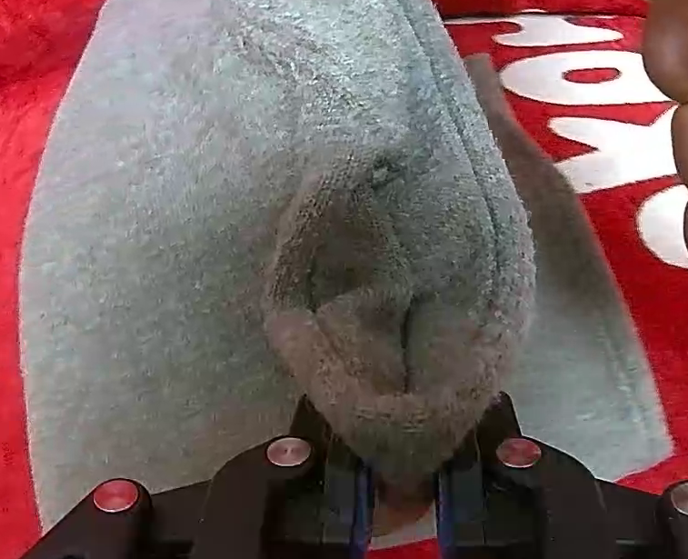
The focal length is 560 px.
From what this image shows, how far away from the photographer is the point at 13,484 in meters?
0.198

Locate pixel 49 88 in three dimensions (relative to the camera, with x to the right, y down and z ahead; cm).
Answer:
(-22.3, -13.2, 36.0)

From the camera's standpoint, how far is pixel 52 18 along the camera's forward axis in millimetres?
296

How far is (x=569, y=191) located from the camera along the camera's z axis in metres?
0.236

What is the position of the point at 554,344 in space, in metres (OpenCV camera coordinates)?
(0.079, 0.026, 0.201)

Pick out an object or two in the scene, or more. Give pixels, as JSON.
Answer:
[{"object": "small grey fleece garment", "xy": [257, 142]}]

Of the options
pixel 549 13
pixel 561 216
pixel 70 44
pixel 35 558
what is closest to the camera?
pixel 35 558

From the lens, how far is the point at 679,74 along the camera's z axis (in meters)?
0.071

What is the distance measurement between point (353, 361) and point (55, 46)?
349 mm

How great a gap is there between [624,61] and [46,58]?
408 mm

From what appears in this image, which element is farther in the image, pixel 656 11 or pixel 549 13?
pixel 549 13

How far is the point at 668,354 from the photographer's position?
0.208 metres

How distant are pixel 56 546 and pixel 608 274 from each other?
210 millimetres

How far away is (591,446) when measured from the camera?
0.181m

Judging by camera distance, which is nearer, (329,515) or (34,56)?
(329,515)

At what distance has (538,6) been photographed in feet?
1.161

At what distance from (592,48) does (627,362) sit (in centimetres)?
25.4

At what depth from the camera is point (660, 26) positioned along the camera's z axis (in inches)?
2.83
